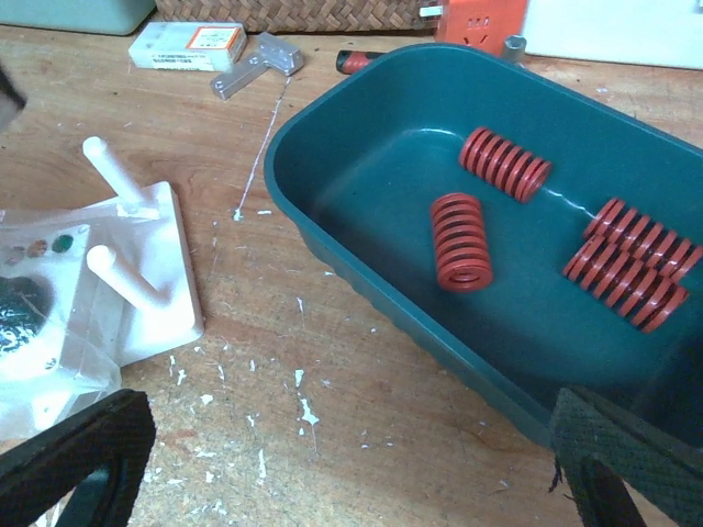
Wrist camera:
(1) Please tell me how far I should go up or down in the tool frame to center on the small white box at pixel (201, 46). Give it in centimeters.
Solution: 7.3 up
(2) Relative to the gripper, how far over to the left or right is the teal tray at pixel (359, 164) (centimeters)?
Solution: 0.3 to the right
(3) Left or right of the gripper: the small white box?
Solution: left
(4) How far must you still advance to be level with the small white box (centimeters)?
Solution: 34.8
